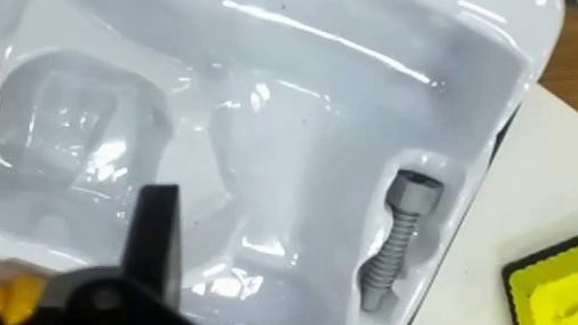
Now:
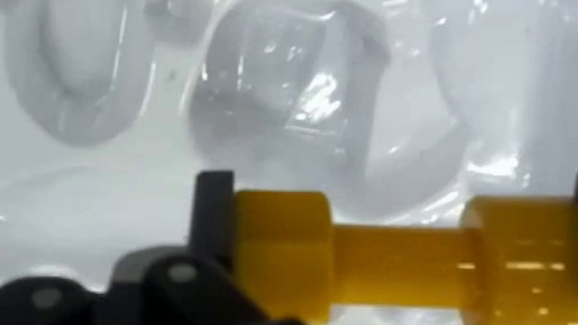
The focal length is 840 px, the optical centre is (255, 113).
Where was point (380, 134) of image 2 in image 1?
hidden
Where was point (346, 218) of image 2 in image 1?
hidden
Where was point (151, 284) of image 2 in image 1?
on the gripper
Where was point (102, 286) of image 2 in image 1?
out of view
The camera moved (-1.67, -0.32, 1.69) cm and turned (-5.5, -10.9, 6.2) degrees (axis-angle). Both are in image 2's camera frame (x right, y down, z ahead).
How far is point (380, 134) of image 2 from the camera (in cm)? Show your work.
In image 1: hidden, so can't triangulate
Depth by eye ≈ 27.8 cm
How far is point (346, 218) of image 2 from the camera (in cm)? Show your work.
In image 1: hidden, so can't triangulate
Depth by eye ≈ 26.1 cm
